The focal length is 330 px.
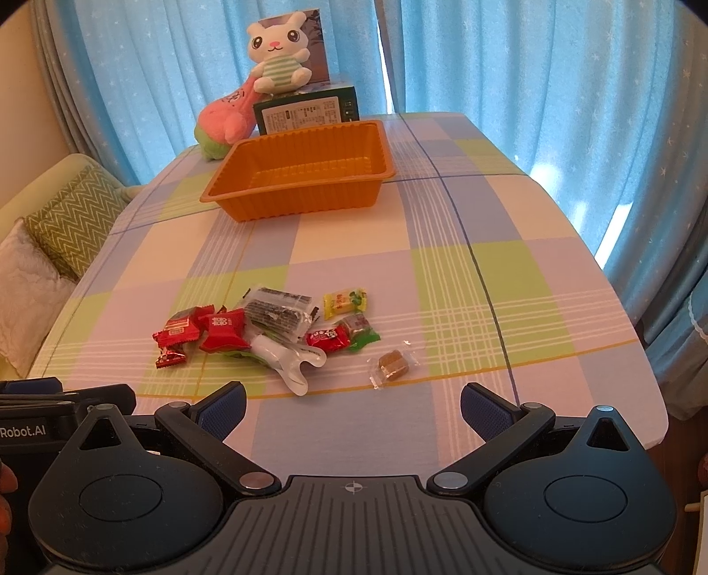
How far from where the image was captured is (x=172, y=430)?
72 mm

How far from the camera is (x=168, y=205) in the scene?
560mm

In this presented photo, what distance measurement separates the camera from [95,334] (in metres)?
0.36

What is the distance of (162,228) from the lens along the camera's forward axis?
0.51 meters

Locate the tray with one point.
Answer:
(300, 176)

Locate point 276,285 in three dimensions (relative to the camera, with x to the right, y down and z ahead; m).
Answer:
(-0.087, -0.024, 0.373)

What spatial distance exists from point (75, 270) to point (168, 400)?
1117 mm

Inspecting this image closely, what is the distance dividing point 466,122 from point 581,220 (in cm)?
51.9

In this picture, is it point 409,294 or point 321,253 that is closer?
point 409,294

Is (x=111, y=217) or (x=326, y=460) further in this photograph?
(x=111, y=217)

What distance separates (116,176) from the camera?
1.21m

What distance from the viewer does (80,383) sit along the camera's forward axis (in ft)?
0.99

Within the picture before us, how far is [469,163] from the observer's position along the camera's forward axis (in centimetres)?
52.2

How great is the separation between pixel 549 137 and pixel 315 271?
2.763 ft

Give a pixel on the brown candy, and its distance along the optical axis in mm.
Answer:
(394, 364), 274 mm

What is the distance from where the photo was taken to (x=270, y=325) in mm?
314

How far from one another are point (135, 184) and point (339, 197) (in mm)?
1375

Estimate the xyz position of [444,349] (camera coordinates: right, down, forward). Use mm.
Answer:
(83, 39, 290)
